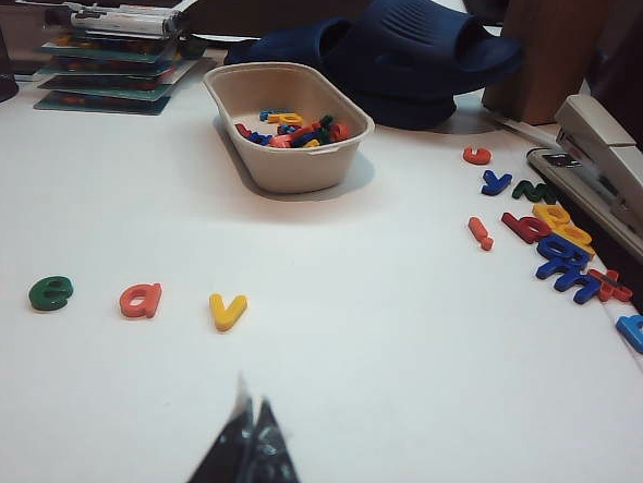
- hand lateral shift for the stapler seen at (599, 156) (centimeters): right 22.7
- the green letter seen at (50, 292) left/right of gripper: left
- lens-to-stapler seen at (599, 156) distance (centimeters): 37.4
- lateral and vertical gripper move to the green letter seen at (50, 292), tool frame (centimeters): left 14.0 / down 10.6
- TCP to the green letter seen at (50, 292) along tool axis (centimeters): 16.0
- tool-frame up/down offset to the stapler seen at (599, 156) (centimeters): down 7.3
